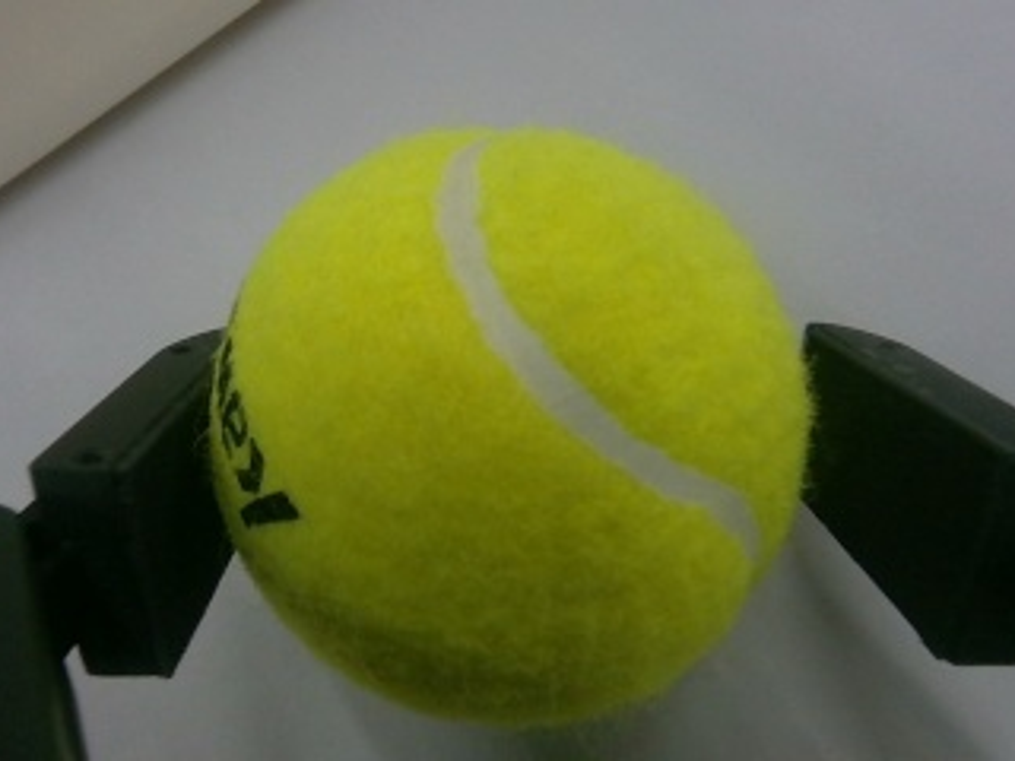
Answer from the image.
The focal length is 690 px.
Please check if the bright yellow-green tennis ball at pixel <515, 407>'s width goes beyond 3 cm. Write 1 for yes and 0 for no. 1
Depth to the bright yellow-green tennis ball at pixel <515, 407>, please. Depth: 6.0 cm.
